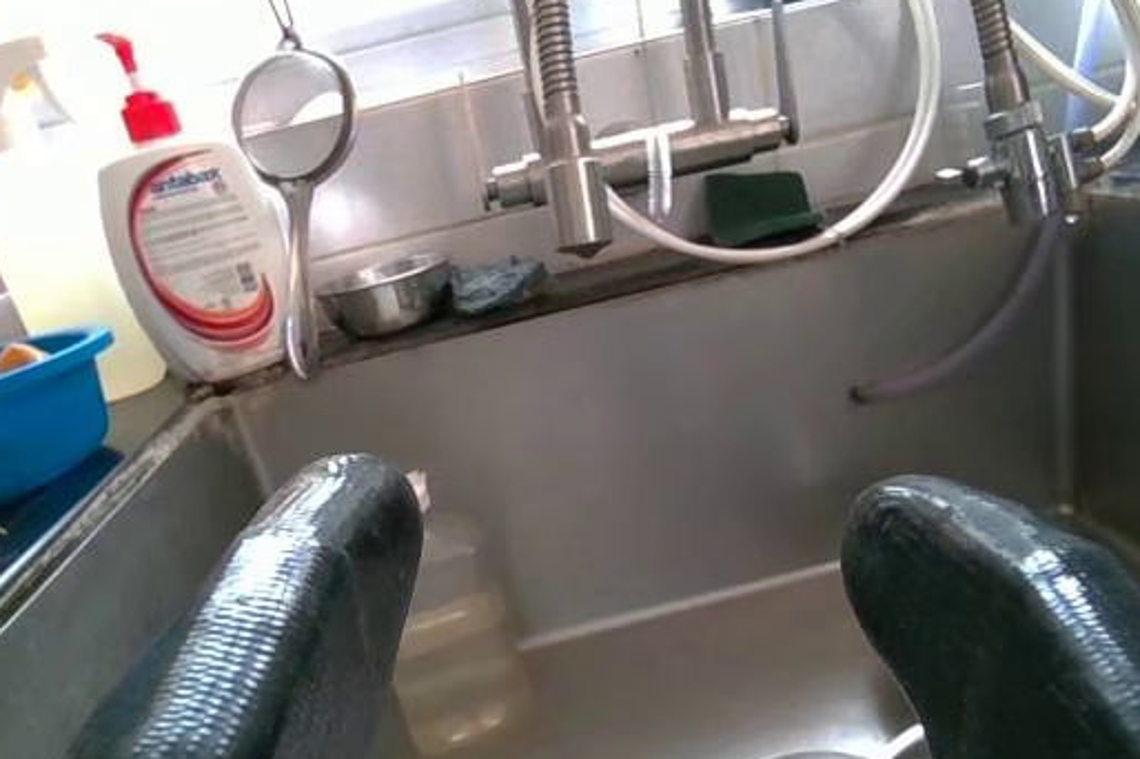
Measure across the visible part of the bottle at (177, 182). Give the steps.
Actual size ≈ 18.8 cm
Endpoints: (132, 46), (241, 374)
Size in the image = √((241 - 132)² + (374 - 46)²) = 346 px
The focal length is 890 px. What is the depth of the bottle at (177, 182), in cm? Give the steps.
Distance from the camera = focal length × actual size / size in the image = 890 × 18.8 / 346 = 48.4 cm
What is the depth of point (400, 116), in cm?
54.3
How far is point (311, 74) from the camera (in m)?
0.524
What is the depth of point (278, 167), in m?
0.527
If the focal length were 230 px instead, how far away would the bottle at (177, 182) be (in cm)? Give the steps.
Distance from the camera = focal length × actual size / size in the image = 230 × 18.8 / 346 = 12.5 cm
